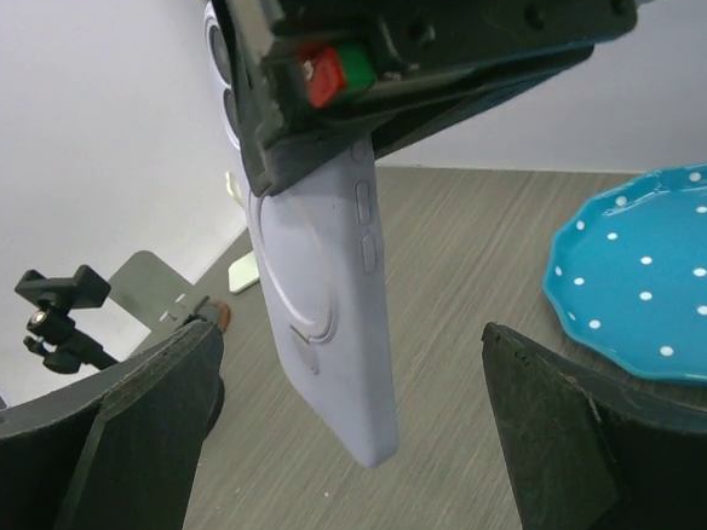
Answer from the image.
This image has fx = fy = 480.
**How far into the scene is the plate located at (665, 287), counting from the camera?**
about 32.3 cm

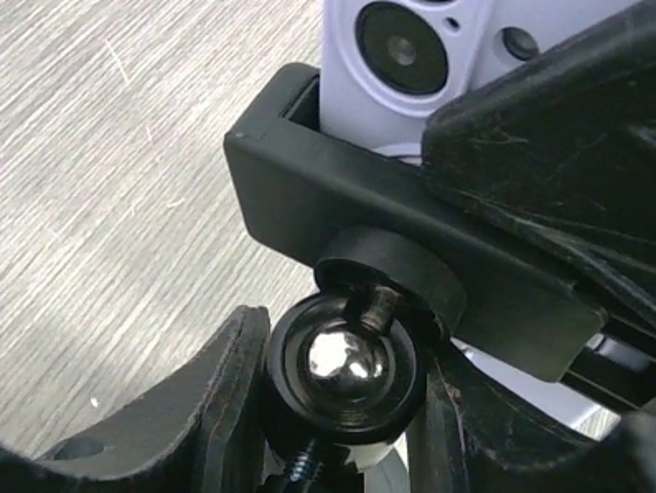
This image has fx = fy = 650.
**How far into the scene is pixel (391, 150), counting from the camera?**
about 10.5 cm

